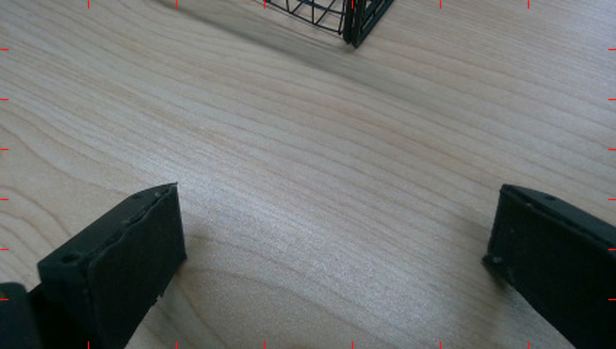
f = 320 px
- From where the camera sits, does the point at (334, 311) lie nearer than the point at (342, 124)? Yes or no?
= Yes
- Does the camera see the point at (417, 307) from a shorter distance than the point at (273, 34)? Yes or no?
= Yes
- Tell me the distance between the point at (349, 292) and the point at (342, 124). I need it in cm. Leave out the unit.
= 5.8
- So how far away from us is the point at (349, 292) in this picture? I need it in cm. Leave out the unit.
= 8.9
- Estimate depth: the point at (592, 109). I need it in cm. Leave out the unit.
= 11.8
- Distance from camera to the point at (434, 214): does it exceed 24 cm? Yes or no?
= No
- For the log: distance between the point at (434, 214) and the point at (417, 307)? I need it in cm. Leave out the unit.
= 2.9
